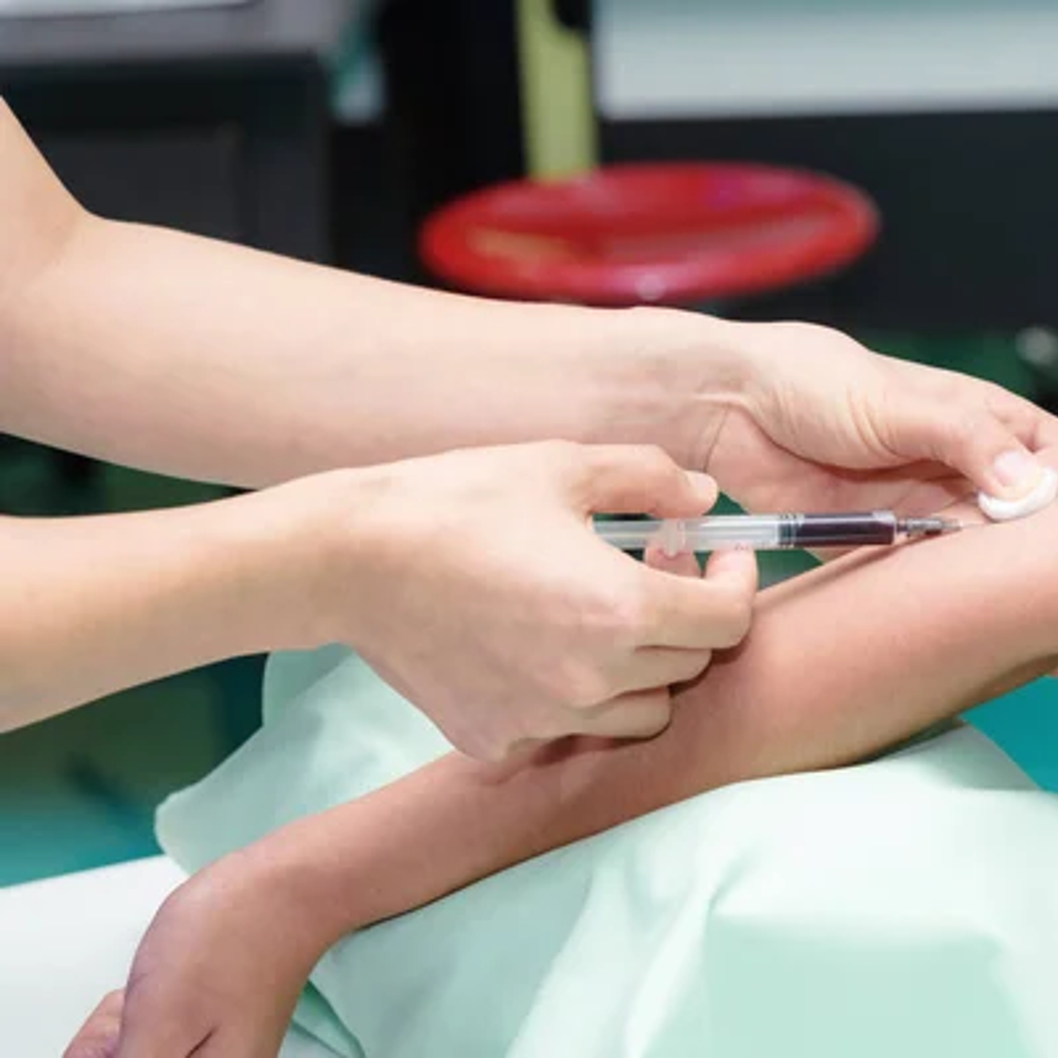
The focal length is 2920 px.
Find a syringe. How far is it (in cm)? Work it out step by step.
Location: (771, 530)
Opposite edges: (599, 535), (958, 525)
Apparent size = √((958 - 599)² + (535 - 525)²) = 359 px
Physical size ≈ 10.5 cm
Distance = focal length · physical size / apparent size = 2920 · 10.5 / 359 = 85.4 cm
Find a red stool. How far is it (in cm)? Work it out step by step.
Location: (649, 236)
Opposite edges: (421, 247), (876, 220)
Apparent size = √((876 - 421)² + (247 - 220)²) = 456 px
Physical size ≈ 28.0 cm
Distance = focal length · physical size / apparent size = 2920 · 28.0 / 456 = 179.3 cm
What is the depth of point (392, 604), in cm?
79.1
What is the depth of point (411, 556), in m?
0.781
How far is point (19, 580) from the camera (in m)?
0.770
